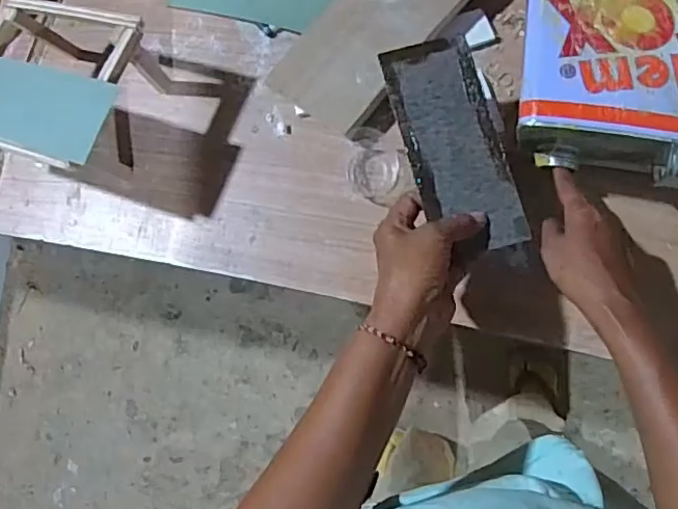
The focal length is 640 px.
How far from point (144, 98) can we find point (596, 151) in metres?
0.429

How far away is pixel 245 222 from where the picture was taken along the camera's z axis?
0.575 m

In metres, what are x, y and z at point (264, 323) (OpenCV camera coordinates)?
(-0.158, 0.141, 1.336)

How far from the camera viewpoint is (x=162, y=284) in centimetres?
138.0

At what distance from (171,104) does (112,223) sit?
128 mm

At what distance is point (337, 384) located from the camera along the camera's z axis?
1.228 feet

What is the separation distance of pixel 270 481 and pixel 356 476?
0.051m

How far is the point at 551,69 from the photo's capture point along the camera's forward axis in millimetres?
443

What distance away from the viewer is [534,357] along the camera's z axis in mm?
1202

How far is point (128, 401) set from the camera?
1.367 m

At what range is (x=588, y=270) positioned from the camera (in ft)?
1.361

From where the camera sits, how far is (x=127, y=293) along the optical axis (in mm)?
1397

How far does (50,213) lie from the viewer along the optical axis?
61.2 centimetres

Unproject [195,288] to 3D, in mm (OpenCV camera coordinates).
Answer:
(-310, 66, 1365)

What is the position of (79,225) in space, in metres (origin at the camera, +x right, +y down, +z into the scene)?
(-0.259, -0.038, 0.604)
